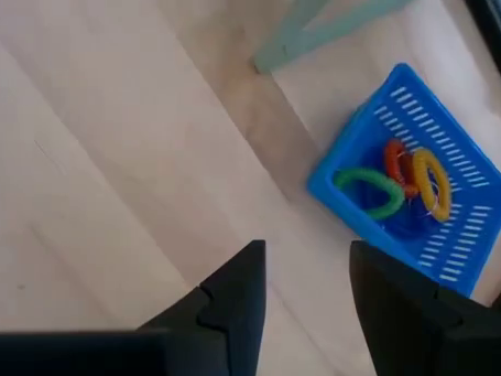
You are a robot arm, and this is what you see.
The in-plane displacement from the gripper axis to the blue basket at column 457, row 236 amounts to 14.0 cm right and 8.2 cm down.
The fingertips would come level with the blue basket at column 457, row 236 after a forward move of 17.6 cm.
